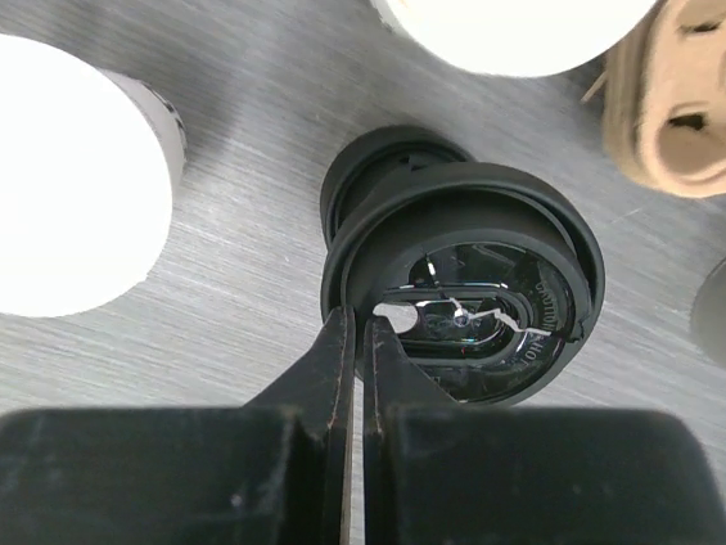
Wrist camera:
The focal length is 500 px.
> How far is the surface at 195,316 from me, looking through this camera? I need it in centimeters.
30.0 centimeters
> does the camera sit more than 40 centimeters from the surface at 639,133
No
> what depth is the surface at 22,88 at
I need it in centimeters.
14.8 centimeters
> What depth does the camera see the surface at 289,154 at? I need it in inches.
10.7 inches
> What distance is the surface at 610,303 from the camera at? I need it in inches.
13.4 inches
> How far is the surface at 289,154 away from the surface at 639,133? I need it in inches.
6.8 inches
